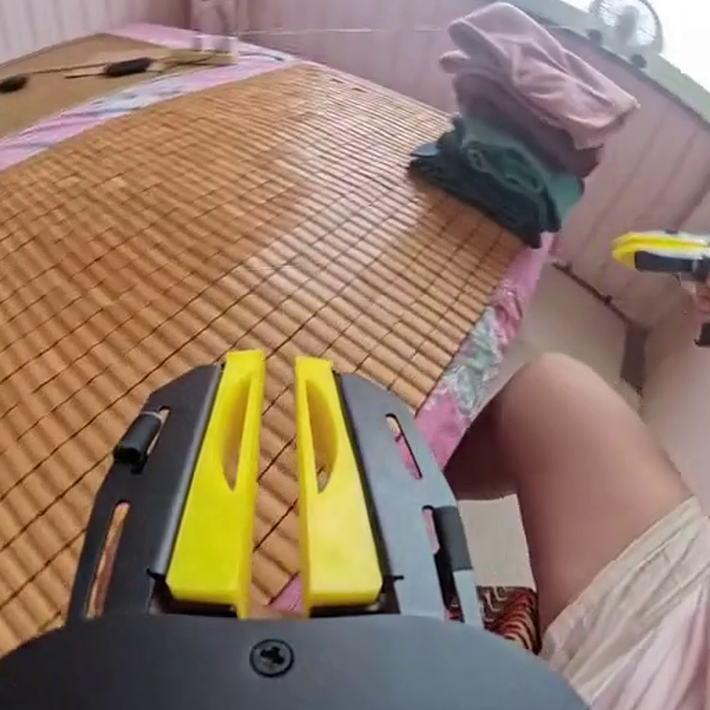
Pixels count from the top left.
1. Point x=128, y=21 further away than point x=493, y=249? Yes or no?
yes
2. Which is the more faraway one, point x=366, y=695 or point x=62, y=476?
point x=62, y=476
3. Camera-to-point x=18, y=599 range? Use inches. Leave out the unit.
7.9
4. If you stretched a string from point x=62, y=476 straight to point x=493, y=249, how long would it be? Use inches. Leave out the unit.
25.7
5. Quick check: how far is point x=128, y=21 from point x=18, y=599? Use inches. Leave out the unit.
81.9
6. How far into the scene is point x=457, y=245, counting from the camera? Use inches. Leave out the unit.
23.3
